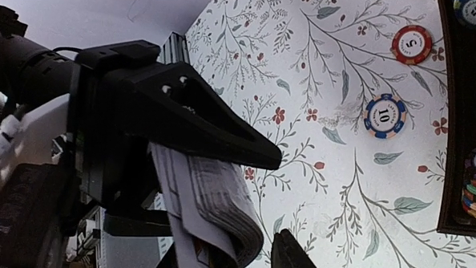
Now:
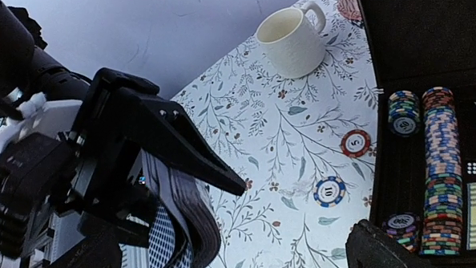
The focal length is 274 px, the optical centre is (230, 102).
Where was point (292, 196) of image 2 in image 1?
[336, 125]
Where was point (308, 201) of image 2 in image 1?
[358, 132]
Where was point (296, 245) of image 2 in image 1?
[346, 193]
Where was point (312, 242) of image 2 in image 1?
[367, 190]
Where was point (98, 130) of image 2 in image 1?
moved
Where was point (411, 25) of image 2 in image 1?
out of view
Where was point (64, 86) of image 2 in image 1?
moved
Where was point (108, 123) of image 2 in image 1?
moved
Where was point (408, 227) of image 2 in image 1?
out of view
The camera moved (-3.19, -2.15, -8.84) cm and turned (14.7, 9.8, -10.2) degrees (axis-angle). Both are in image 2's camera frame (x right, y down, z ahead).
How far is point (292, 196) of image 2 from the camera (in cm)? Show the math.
Same point in image 1: (336, 125)
Lens distortion: too large to triangulate
Depth ~ 33.4 cm
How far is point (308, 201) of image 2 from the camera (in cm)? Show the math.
Same point in image 1: (358, 132)
Lens distortion: too large to triangulate
Depth ~ 31.5 cm
